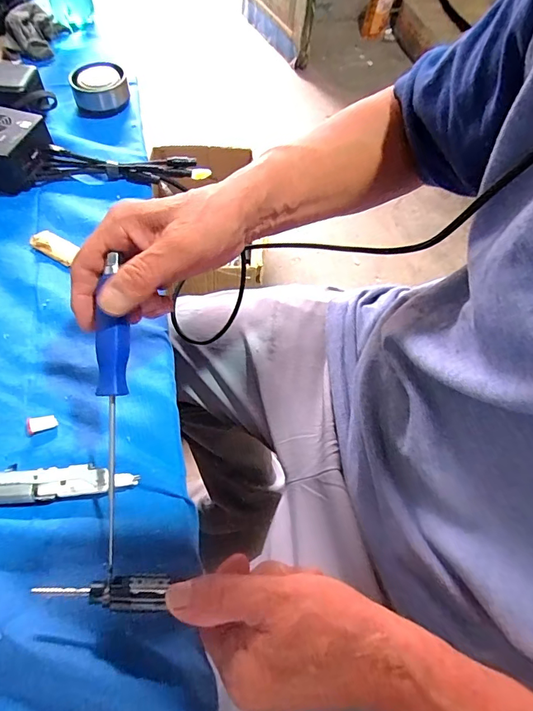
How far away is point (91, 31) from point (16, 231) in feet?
1.323

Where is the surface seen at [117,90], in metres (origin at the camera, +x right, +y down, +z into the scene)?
(-0.176, -0.312, 0.458)

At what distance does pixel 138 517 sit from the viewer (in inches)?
11.25

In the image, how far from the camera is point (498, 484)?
28.7 centimetres

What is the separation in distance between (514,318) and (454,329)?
0.114 meters

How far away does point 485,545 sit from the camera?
0.285 meters

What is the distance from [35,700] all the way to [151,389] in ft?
0.617

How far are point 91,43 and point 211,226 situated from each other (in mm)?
532

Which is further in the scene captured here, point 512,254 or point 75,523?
point 75,523

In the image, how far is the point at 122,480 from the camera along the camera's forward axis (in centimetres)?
28.9

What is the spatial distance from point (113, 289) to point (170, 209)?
2.42 inches

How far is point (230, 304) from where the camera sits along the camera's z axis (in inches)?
20.50

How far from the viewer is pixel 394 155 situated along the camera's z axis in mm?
368

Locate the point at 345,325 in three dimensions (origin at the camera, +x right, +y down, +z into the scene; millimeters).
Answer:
(77, -34, 453)

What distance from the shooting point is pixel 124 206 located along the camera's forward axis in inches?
10.02

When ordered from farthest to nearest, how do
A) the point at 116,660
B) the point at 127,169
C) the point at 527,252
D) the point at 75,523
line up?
the point at 127,169, the point at 75,523, the point at 116,660, the point at 527,252

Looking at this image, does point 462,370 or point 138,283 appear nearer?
point 138,283

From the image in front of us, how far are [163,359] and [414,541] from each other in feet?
0.714

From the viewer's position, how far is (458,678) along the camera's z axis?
231mm

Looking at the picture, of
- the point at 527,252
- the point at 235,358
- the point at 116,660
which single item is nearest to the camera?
the point at 527,252

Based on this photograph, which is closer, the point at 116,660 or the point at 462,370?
the point at 116,660

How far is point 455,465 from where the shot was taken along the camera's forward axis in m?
0.307

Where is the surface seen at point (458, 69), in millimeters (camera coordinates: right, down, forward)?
(123, -188, 280)
